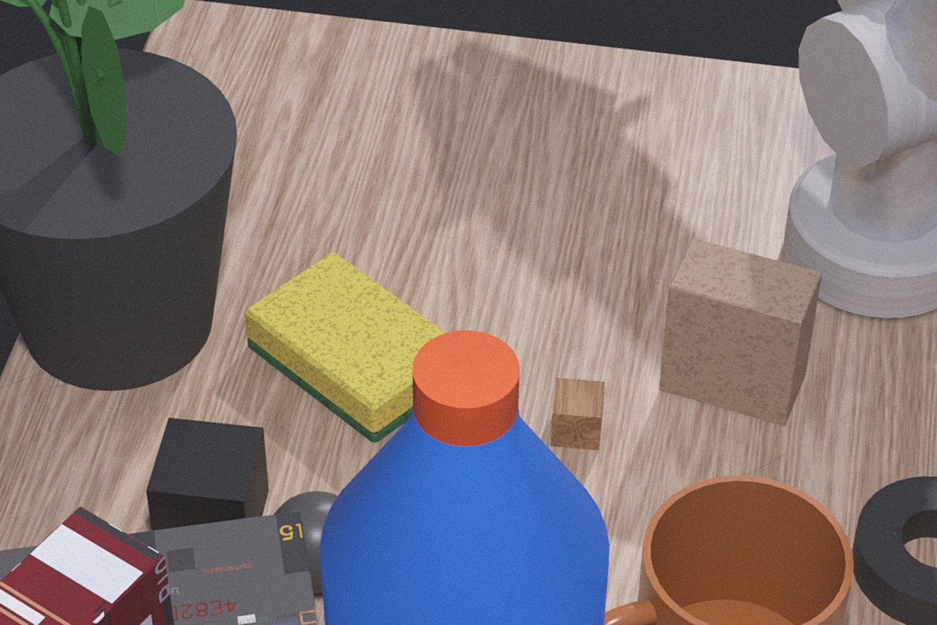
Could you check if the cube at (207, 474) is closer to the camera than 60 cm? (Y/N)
N
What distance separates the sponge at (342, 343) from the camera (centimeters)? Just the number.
104.2
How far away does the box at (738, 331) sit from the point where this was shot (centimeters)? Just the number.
101.1
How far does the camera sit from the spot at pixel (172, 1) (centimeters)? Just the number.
96.9
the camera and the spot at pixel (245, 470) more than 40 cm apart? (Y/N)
Y
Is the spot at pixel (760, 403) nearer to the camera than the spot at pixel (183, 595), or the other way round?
spot at pixel (183, 595)
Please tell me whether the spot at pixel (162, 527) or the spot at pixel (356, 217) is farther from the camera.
spot at pixel (356, 217)
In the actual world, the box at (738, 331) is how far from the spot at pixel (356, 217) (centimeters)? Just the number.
22.3
